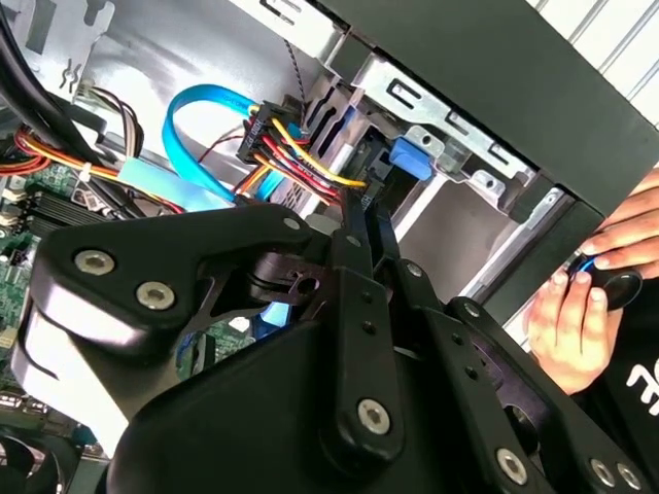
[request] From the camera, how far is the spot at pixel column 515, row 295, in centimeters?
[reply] About 18.1 cm
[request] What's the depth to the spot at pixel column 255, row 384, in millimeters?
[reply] About 69 mm
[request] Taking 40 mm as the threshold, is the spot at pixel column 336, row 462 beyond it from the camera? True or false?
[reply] True
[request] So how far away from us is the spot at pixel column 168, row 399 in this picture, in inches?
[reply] About 2.4 in
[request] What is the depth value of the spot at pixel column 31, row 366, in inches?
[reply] About 3.0 in
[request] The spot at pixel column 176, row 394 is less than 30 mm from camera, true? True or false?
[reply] False
